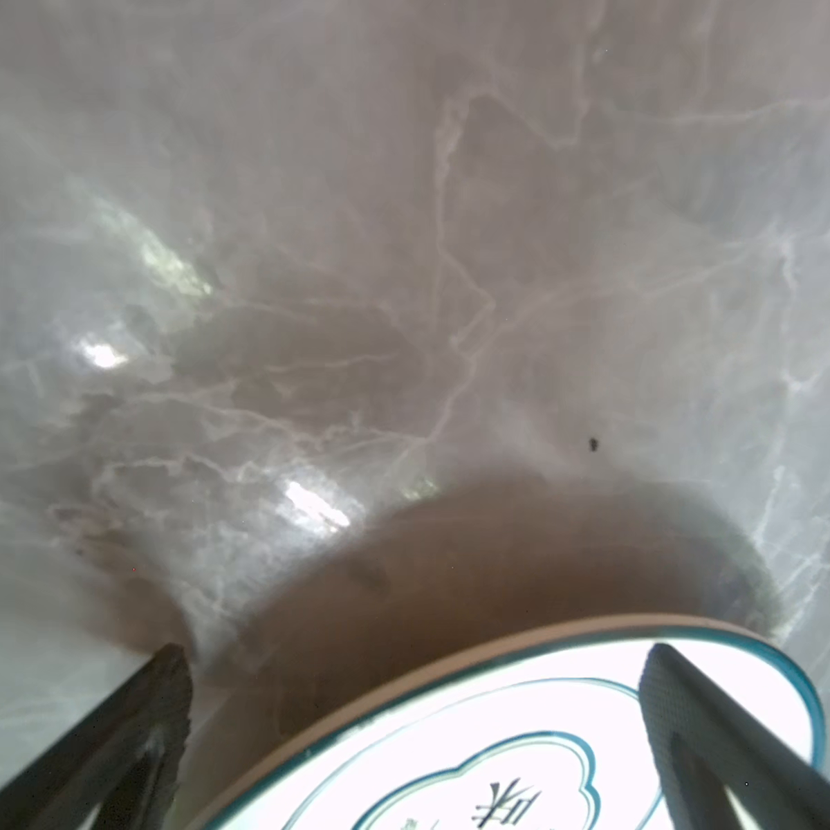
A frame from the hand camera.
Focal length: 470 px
Identify whether the pale plate near (502, 739) is left or right of the gripper in the image. Reply in plain English.
Measured against the claw, the pale plate near (502, 739) lies right.
find the forward offset of the pale plate near (502, 739) from the fingertips along the tool axis
Reply in plain English.
Counting only the direction the gripper points, the pale plate near (502, 739) is ahead of the jaw tips by 10mm.
In the gripper's frame of reference, is the pale plate near (502, 739) up or down from the jaws' axis, and how much? Reply in plain English.
Viewed through the wrist-mounted camera, the pale plate near (502, 739) is displaced vertically from the gripper's boresight by 38mm down.
